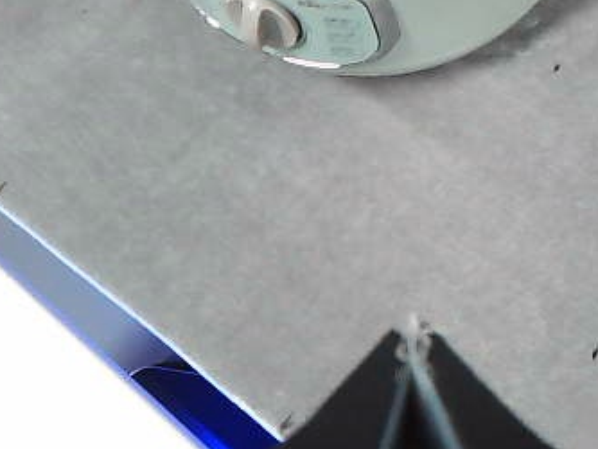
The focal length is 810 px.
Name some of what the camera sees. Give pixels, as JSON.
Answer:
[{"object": "blue strip", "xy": [29, 250]}]

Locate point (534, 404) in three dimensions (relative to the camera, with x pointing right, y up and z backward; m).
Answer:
(0.118, -0.091, -0.400)

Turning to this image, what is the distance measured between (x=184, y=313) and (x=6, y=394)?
103mm

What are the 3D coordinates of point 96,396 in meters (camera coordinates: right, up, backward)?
(-0.106, -0.091, -0.456)

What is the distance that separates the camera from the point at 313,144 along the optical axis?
46.8 centimetres

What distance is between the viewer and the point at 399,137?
458 millimetres

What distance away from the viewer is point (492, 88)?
1.492ft

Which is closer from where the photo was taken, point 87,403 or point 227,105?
point 87,403

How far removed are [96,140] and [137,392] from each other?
14.9cm

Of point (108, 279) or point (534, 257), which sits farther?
point (108, 279)

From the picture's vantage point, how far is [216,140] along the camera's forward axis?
481 mm

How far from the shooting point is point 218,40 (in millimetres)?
501

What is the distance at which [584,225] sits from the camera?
16.53 inches

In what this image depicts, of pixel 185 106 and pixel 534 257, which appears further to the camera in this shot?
pixel 185 106

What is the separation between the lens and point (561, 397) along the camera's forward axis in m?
0.40

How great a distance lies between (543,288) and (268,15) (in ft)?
0.65

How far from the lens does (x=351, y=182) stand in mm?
456

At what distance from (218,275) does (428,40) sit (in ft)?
0.56
